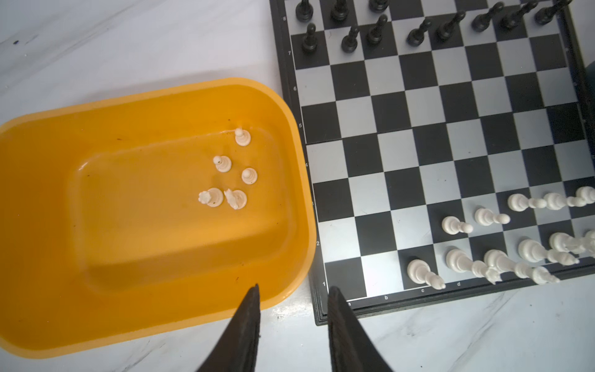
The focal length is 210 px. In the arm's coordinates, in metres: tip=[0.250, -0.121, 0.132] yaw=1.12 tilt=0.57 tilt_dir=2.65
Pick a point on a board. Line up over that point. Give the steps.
Board: at (451, 129)
Spot straight below the gripper: (290, 250)
Gap right in the image: about 0.162 m
Gap up in the image: about 0.110 m
Image right, in the arm's axes = (cos(yaw), sin(yaw)) = (cos(1.12), sin(1.12)) = (0.436, 0.900)
Image up, in the arm's axes = (-sin(yaw), cos(yaw)) = (-0.900, 0.436)
Move = gap right * image right + gap up * image up = 0.162 * (0.436, 0.900) + 0.110 * (-0.900, 0.436) = (-0.028, 0.194) m
Goal = tip + move = (0.250, -0.121) + (-0.028, 0.194) = (0.222, 0.073) m
Length of the move = sqrt((-0.028)^2 + 0.194^2) = 0.196 m
Lined up already (within 0.02 m)? 0.196 >= 0.02, so no
